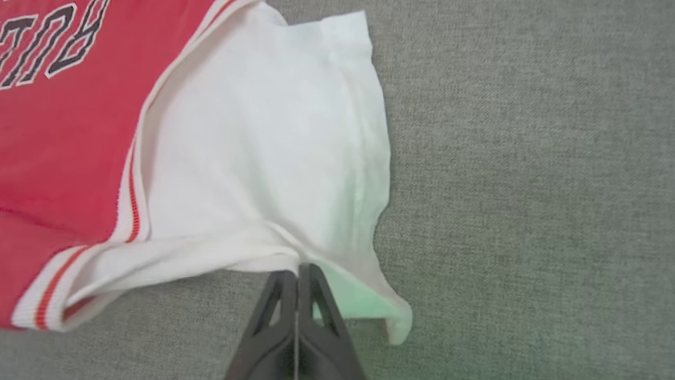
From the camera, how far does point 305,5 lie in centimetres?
19.6

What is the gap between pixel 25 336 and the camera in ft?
0.56

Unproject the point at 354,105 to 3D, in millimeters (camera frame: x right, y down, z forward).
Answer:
(6, -32, 155)

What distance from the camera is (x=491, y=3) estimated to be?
0.18m

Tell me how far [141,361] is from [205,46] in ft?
0.46

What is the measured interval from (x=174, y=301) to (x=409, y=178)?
10.9 cm

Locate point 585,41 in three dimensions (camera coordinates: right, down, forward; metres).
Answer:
(0.095, -0.057, 0.164)

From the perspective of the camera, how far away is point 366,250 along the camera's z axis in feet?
0.49

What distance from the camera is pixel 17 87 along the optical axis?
19.9 centimetres

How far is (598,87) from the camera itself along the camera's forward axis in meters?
0.16

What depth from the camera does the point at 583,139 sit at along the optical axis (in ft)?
0.50

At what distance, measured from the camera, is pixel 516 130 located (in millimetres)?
157

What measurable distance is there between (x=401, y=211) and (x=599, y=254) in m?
0.07

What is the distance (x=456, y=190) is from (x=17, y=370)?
21.4 cm

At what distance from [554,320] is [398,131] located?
0.281 ft

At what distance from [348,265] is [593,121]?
102 mm

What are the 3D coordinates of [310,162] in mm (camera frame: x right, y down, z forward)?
(-10, -10, 147)

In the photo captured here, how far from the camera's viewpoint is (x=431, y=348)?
14.0cm
